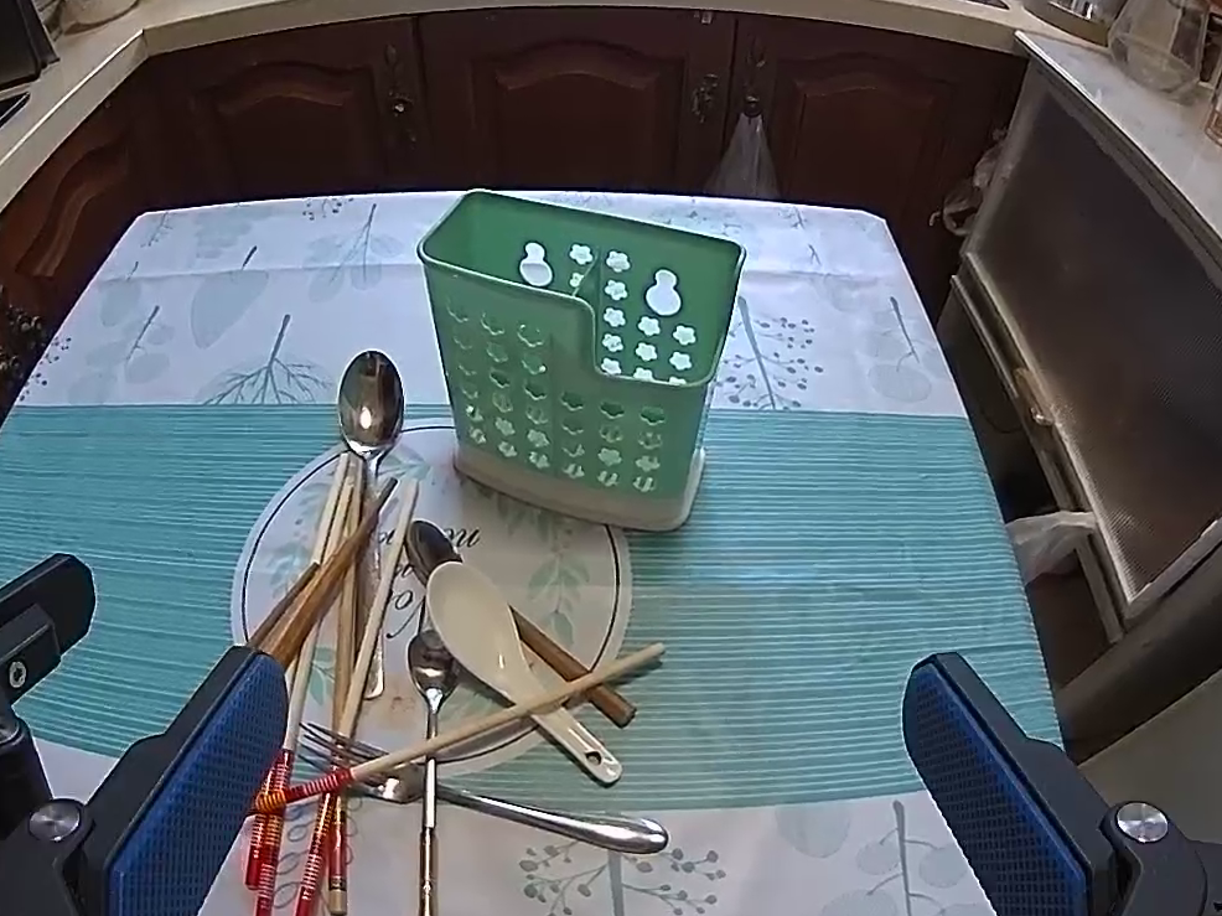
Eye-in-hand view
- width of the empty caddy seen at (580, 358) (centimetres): 13.1
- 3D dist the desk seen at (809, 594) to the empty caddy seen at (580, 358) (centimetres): 17.3
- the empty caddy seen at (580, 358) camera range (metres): 0.324
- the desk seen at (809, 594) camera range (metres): 0.380
